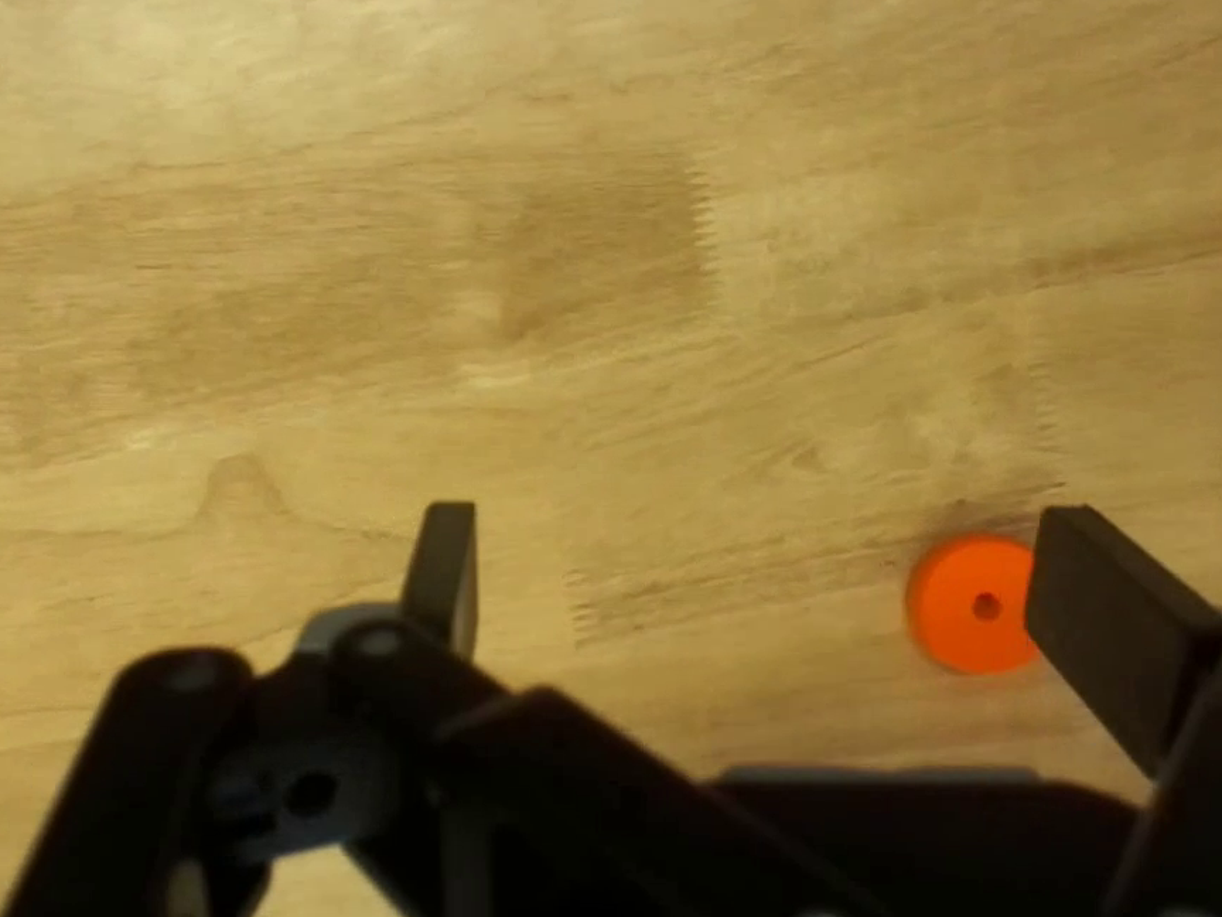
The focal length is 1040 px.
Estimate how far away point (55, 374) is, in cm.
28.5
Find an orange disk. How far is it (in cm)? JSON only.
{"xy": [970, 579], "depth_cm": 27.2}
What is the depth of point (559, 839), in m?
0.08
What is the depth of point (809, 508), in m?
0.28
